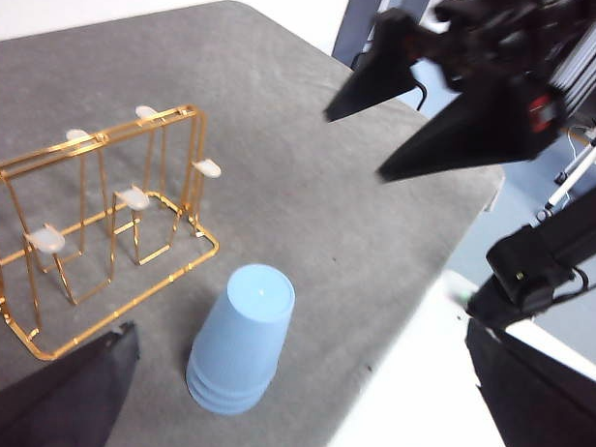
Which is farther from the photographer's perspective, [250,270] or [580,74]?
[250,270]

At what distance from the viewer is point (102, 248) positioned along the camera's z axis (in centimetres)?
53.3

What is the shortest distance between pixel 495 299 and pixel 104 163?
567 millimetres

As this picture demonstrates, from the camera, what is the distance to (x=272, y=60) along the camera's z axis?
0.991 meters

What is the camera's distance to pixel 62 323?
0.457 metres

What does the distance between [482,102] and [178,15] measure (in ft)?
3.118

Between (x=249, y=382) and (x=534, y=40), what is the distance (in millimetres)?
340

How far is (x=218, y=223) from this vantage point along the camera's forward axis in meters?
0.613

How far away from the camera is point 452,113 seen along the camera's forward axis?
24.2 cm

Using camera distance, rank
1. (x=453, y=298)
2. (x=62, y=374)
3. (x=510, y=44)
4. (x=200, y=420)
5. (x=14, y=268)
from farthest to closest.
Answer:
(x=453, y=298) > (x=14, y=268) > (x=200, y=420) > (x=510, y=44) > (x=62, y=374)

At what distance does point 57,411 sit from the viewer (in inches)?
3.50

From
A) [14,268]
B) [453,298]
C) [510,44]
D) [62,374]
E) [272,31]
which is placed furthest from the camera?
[272,31]

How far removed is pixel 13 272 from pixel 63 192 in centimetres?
13.3

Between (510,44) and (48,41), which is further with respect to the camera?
(48,41)

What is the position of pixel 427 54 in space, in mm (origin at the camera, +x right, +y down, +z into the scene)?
(82, -108, 281)

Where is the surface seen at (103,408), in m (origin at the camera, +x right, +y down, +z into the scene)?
(-0.046, 0.044, 0.105)

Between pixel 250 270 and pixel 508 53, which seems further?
pixel 250 270

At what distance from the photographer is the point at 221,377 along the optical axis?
39.6 cm

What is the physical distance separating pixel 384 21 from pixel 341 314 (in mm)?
373

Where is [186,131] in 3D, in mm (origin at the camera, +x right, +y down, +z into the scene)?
(-185, -153, 732)

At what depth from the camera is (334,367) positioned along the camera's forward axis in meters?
0.508

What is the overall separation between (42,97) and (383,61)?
604 millimetres

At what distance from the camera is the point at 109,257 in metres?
0.526
